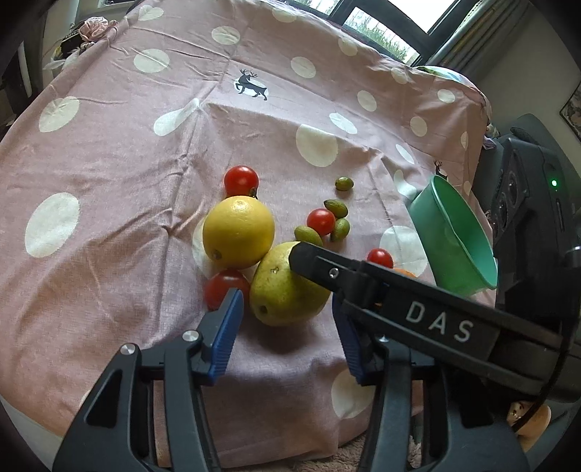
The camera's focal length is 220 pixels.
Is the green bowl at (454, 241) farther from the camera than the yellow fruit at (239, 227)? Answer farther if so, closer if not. Farther.
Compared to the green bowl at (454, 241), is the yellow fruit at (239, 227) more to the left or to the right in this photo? Left.
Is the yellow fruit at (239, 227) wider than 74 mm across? No.
